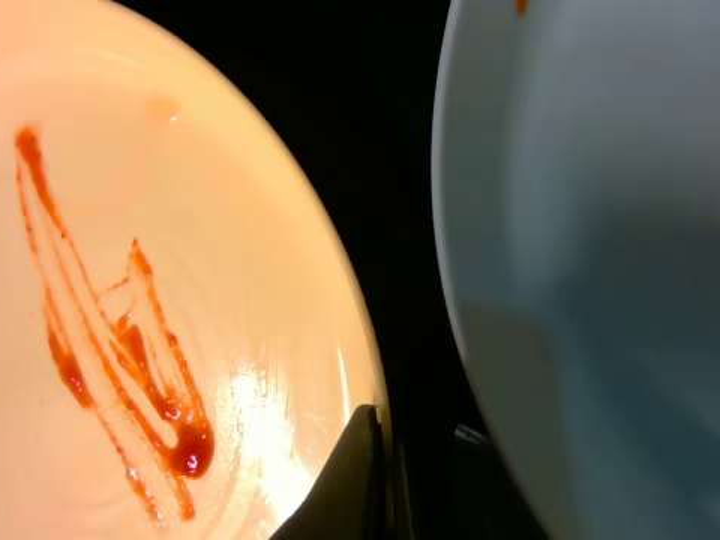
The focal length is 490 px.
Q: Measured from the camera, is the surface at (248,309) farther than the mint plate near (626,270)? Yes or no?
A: Yes.
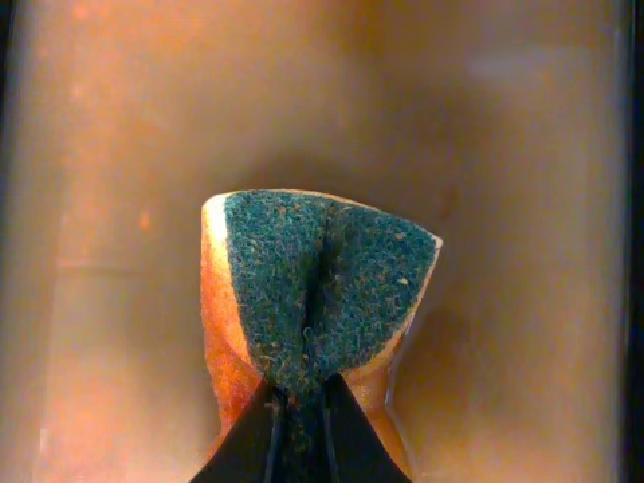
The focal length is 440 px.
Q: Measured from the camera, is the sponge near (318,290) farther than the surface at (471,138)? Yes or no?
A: No.
